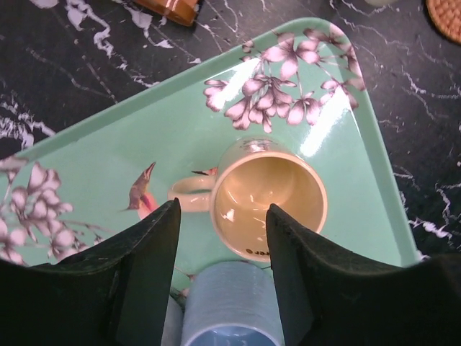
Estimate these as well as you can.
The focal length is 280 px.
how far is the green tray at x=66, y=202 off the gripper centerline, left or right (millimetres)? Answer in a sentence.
I need to move sideways to line up with the green tray at x=66, y=202, and the move is 169mm to the left.

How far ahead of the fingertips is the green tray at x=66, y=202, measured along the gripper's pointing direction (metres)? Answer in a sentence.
Only counting the approach direction, the green tray at x=66, y=202 is forward of the fingertip plane by 0.09m.

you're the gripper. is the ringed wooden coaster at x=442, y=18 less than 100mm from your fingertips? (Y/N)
N

